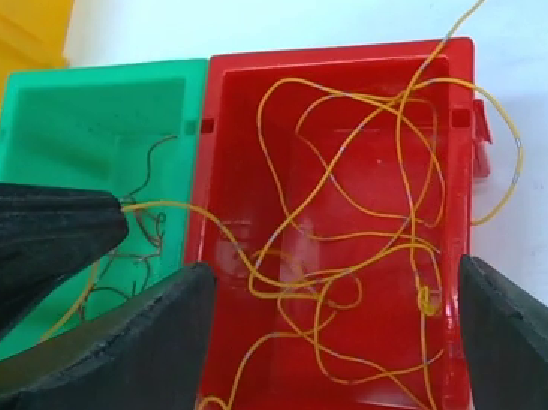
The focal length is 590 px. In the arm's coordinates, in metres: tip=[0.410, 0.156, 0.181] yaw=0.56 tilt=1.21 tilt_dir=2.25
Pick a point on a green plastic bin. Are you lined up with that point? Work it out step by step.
Green plastic bin: at (90, 127)
Spot straight below the gripper: (444, 332)
Error right in the image ≈ -0.198 m
Error up in the image ≈ 0.125 m
Image right, in the arm's axes = (cos(yaw), sin(yaw)) = (cos(0.56), sin(0.56)) = (0.847, 0.531)
Image up, in the arm's axes = (-sin(yaw), cos(yaw)) = (-0.531, 0.847)
Move = error right × image right + error up × image up = -0.198 × (0.847, 0.531) + 0.125 × (-0.531, 0.847) = (-0.234, 0.001) m
Target = tip + move = (0.410, 0.156) + (-0.234, 0.001) = (0.176, 0.157) m
Distance to move = √((-0.234)² + 0.001²) = 0.234 m
Lined up (within 0.02 m)? 0.234 ≥ 0.02, so no
